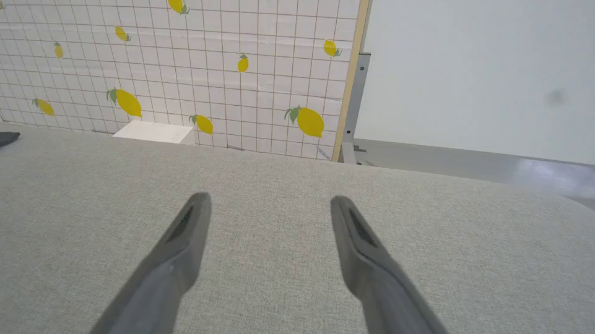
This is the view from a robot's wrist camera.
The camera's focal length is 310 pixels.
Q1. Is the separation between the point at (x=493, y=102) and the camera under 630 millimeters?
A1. no

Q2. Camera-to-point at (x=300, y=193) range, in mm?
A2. 359 millimeters

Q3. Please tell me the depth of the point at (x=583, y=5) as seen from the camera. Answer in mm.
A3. 886 millimeters

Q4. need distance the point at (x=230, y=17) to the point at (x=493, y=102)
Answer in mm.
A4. 854 millimeters

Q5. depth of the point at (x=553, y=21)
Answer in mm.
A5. 910 millimeters

